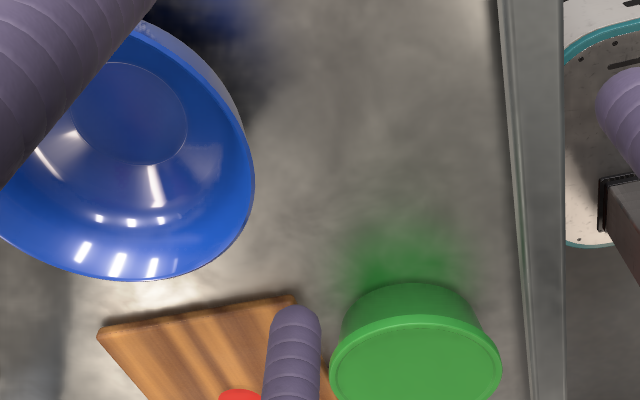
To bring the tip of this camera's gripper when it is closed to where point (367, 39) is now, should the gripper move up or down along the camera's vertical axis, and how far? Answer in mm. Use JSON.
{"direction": "up", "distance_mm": 78}

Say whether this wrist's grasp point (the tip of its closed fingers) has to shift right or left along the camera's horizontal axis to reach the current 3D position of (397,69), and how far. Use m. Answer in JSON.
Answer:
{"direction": "right", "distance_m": 0.037}

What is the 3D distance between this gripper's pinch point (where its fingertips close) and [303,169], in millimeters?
218

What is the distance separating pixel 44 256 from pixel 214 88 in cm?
16.3

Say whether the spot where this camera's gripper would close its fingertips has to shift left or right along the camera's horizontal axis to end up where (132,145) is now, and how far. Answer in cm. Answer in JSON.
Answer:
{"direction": "left", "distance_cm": 12.8}

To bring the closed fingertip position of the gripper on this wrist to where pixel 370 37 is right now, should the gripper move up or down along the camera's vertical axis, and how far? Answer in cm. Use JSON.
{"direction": "up", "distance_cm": 7.8}

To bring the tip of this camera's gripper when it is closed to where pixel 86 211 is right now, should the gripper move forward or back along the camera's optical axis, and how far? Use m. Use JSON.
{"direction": "forward", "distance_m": 0.209}

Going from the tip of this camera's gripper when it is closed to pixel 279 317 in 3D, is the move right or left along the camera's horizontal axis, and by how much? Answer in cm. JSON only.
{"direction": "left", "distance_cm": 2.1}

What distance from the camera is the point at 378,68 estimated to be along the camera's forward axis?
1.022ft

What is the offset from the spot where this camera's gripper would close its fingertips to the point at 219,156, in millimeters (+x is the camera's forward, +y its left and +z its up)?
(190, 70, 14)

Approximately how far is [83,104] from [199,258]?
11.7 centimetres

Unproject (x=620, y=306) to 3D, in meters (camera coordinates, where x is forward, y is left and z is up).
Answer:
(1.640, -0.924, -0.328)

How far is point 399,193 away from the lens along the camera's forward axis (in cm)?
36.8

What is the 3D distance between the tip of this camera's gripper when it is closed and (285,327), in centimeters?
6.1

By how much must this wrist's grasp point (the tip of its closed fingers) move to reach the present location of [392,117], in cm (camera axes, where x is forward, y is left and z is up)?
(19.1, -3.7, 3.8)

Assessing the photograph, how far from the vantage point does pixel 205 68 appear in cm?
26.6

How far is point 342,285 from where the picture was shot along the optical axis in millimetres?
426

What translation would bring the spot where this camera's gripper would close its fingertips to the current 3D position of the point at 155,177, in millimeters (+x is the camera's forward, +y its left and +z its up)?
(211, 116, 2)

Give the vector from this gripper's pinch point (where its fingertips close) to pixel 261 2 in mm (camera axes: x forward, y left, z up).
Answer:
(150, 40, 94)

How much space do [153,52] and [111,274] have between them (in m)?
0.14
